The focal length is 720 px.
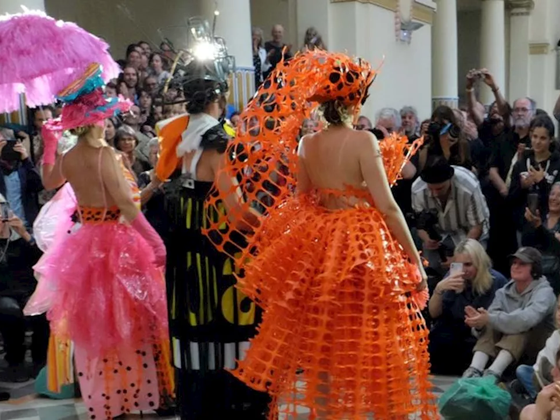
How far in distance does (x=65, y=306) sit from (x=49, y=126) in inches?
36.2

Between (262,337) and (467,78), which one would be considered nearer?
(262,337)

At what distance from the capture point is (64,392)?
173 inches

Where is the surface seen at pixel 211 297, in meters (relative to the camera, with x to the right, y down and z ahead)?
(-0.32, 0.40, 3.28)

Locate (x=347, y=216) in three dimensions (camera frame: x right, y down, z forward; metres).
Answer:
(0.27, 0.03, 2.92)

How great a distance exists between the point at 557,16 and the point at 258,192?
17949mm

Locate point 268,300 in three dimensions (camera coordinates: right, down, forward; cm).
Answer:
(-5, 38, 302)

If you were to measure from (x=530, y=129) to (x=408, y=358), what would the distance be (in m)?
3.09

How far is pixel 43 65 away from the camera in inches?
129

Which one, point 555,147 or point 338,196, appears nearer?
point 338,196

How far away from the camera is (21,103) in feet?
19.4

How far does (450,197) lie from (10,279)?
308cm

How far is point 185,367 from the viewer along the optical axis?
11.1ft

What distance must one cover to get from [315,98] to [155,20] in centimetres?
821

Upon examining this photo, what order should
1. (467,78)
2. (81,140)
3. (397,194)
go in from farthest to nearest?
(467,78), (397,194), (81,140)

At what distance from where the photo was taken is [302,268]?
2.94 m

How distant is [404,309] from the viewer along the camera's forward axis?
292 cm

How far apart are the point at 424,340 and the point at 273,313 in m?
0.64

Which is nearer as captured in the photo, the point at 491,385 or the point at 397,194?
the point at 491,385

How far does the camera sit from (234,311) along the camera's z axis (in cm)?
332

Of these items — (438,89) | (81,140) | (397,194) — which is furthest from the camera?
(438,89)

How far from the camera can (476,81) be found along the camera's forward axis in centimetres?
679

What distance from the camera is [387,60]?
402 inches
